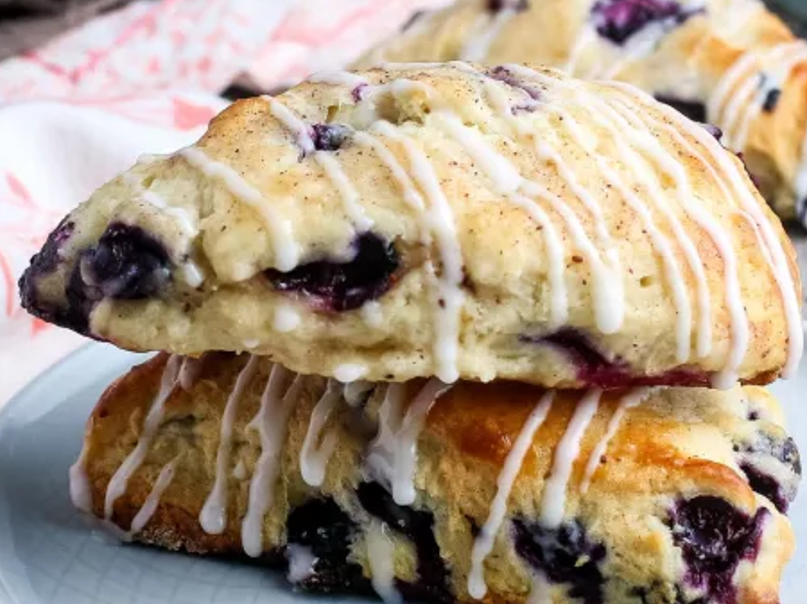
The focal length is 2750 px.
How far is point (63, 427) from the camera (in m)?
0.424
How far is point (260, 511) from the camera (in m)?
0.387
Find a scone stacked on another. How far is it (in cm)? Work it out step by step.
Pixel: (442, 343)
Opposite edges: (33, 267), (780, 423)
Size in the image = √((780 - 33)² + (423 - 267)²) = 763 px
Real size ≈ 10.3 cm
Distance from the camera = focal length × real size / size in the image = 2750 × 10.3 / 763 = 37.1 cm
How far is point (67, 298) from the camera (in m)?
0.372
